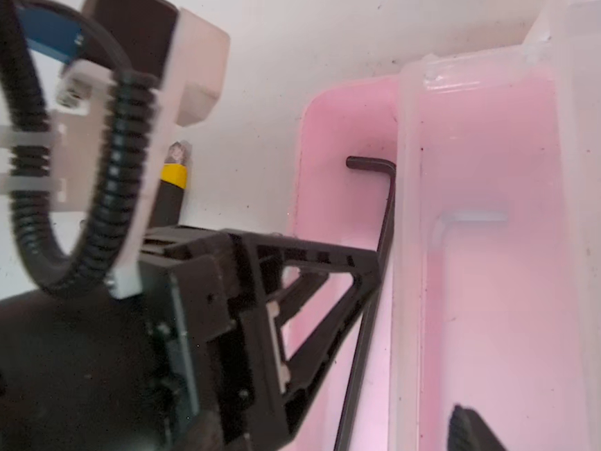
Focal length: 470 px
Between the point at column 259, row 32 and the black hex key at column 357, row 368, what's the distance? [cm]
30 centimeters
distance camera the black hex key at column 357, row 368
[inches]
12 inches
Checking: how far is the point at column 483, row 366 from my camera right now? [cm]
28 centimeters
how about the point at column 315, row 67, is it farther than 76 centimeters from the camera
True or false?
false
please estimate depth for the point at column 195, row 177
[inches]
16 inches
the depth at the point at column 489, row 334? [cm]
28 centimeters
